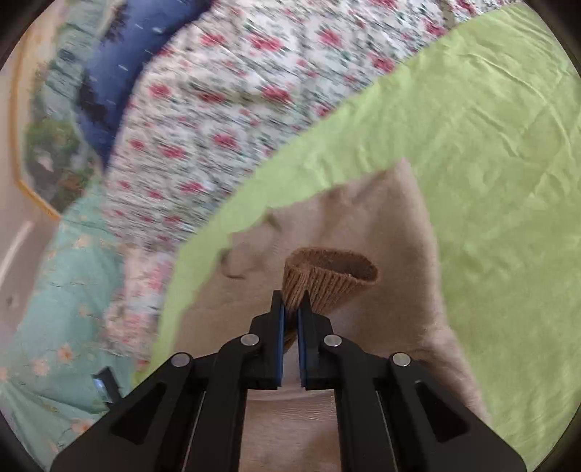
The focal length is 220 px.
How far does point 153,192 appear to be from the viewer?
0.481 metres

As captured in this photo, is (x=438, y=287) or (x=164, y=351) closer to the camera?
(x=438, y=287)

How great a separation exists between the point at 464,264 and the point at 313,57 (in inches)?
14.30

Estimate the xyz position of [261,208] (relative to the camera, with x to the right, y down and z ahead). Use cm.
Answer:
(-4.4, -5.0, 36.3)

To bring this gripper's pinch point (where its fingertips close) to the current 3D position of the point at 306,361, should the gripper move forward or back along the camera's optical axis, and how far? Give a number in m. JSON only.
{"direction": "back", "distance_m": 0.060}

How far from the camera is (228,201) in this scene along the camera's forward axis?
1.564 ft

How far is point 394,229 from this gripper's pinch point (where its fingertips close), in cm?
10.4

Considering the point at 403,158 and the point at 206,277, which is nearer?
the point at 403,158

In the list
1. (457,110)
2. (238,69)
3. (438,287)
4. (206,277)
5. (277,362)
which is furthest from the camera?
(206,277)

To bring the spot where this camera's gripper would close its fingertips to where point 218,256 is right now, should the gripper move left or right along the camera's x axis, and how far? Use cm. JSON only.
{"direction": "left", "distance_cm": 13.7}

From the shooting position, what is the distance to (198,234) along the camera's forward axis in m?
0.555

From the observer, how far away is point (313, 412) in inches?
5.71

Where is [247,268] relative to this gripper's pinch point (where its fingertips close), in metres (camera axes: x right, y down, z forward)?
(-0.061, 0.005, 0.189)

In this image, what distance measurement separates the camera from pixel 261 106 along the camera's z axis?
13.60 inches

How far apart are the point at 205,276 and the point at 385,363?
16.52 inches

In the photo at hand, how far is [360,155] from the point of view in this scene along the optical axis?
0.247 m

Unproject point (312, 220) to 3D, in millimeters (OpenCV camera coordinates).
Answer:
(29, -22, 267)

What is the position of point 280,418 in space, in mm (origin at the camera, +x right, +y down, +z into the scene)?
(-8, 167, 158)

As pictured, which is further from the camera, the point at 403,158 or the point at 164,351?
the point at 164,351

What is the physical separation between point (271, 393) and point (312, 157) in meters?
0.318

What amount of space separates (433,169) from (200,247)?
1.599 feet

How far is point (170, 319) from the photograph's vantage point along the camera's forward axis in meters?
0.497

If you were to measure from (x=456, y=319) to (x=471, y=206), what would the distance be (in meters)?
0.084

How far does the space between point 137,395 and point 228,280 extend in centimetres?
29.1

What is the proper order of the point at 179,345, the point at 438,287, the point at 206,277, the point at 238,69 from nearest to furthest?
the point at 438,287 < the point at 238,69 < the point at 179,345 < the point at 206,277

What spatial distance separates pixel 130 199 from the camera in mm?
507

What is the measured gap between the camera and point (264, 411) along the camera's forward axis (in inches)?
6.78
